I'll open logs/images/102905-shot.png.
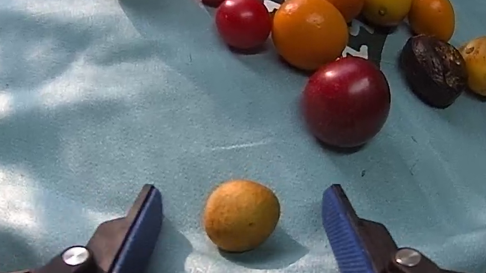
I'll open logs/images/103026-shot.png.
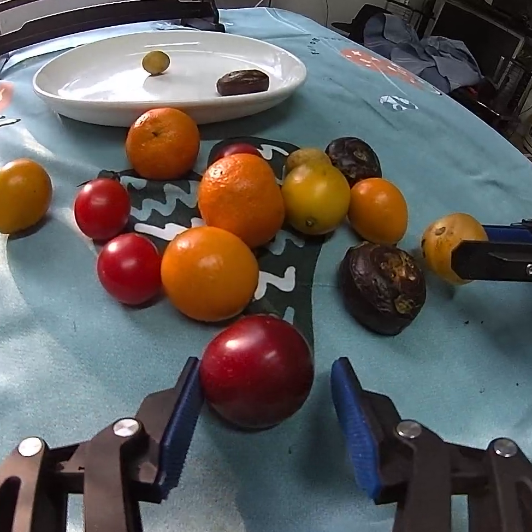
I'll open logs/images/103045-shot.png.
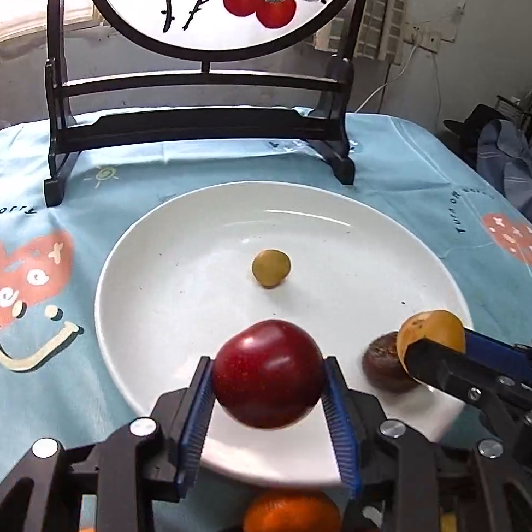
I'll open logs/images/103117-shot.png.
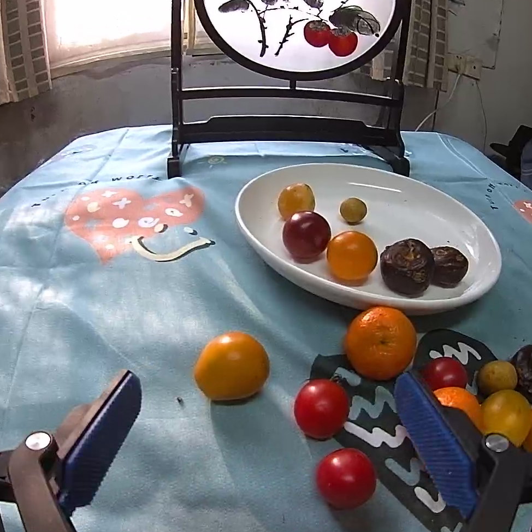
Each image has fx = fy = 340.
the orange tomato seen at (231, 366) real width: 4.3 cm
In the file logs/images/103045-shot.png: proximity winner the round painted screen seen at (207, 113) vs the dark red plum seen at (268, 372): the dark red plum
